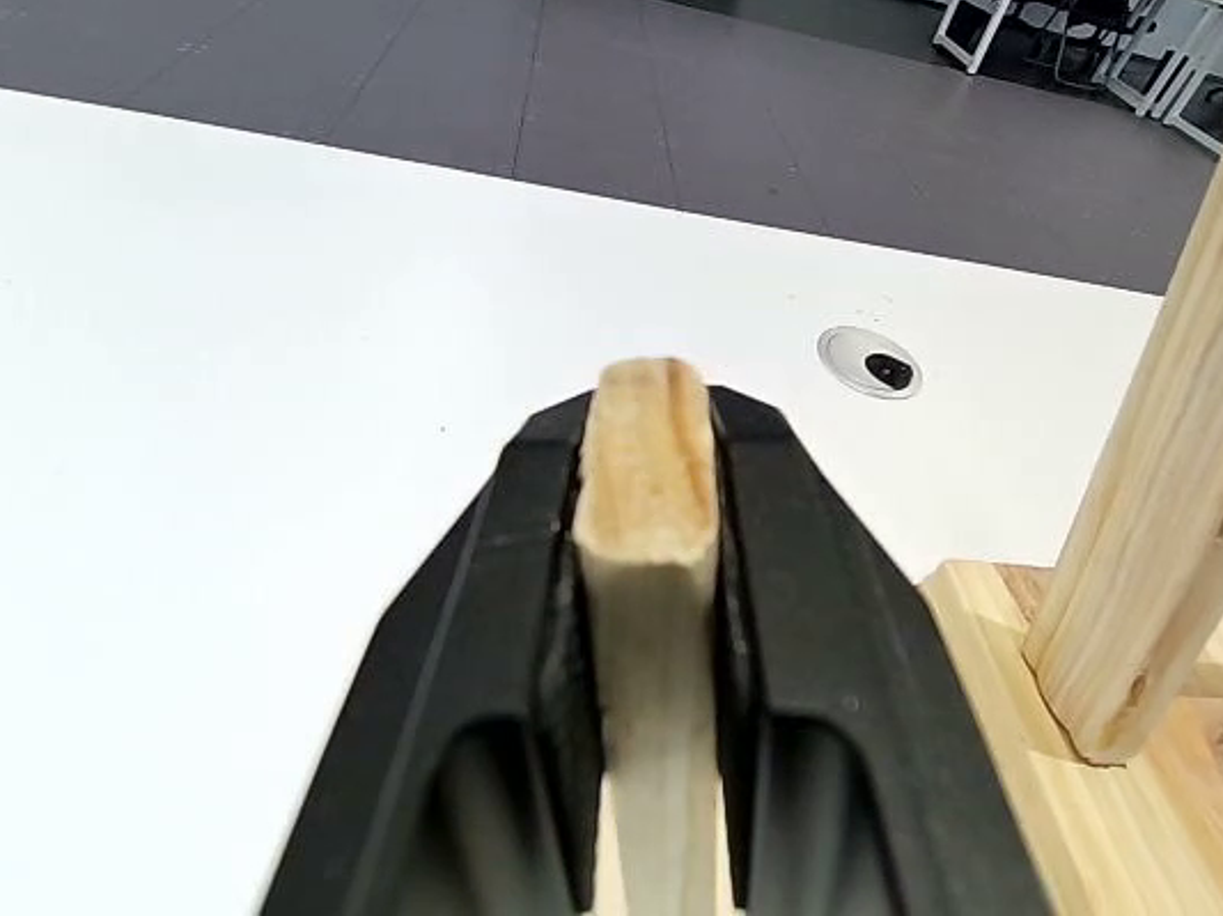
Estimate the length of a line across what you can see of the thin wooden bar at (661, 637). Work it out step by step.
Physical span ≈ 1.1 cm
Edges: (593, 637), (710, 637)
Apparent span = 710 - 593 = 117 px
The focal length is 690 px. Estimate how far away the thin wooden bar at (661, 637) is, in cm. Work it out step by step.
Distance = focal length × physical span / apparent span = 690 × 1.1 / 117 = 6.5 cm
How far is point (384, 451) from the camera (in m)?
0.263
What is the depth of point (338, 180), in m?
0.392
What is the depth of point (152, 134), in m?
0.381
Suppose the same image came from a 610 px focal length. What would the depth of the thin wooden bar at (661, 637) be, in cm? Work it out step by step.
Distance = focal length × physical span / apparent span = 610 × 1.1 / 117 = 5.7 cm
